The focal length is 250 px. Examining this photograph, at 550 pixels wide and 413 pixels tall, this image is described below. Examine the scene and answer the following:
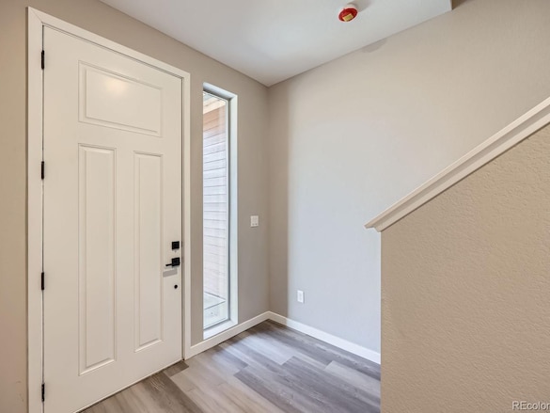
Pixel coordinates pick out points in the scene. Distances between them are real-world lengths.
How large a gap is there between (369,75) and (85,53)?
2.08m

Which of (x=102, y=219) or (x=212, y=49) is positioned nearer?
(x=102, y=219)

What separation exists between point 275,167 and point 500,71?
1.91 meters

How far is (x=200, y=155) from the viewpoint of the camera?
86.2 inches

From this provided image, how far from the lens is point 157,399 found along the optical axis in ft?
5.46

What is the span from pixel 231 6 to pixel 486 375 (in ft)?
7.47

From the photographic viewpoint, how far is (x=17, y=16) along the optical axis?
1335mm

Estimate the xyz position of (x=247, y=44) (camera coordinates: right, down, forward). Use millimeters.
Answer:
(-228, -1345, 2077)

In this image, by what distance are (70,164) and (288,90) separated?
2055mm

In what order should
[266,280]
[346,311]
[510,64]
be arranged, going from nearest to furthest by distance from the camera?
[510,64], [346,311], [266,280]

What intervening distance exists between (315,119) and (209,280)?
77.3 inches

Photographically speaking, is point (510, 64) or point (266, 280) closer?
point (510, 64)

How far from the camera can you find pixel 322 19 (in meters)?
1.79

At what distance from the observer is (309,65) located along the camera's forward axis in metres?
2.41

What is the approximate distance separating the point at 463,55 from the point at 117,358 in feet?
10.4

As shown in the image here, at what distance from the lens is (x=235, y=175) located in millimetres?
2534

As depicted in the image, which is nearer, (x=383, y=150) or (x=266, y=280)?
(x=383, y=150)

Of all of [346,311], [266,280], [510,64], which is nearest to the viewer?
[510,64]

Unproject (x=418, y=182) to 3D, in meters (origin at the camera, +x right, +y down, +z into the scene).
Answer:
(1.08, -0.18, 1.89)

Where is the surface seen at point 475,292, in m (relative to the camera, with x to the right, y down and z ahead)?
(0.65, 0.28, 0.82)

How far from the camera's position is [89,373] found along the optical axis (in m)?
1.60

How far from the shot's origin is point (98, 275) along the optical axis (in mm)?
1627

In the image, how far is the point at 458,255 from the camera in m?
0.85
